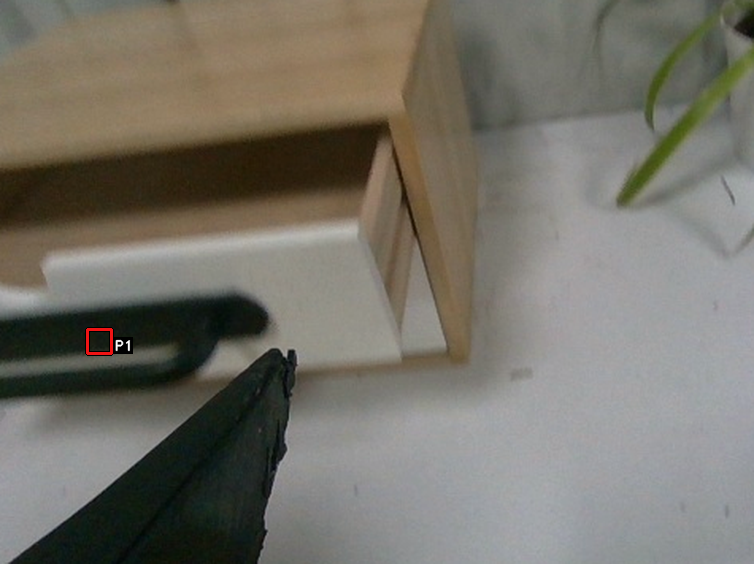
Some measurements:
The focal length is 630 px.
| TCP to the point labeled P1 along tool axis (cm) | 13.3 |
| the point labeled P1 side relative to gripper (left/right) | left |
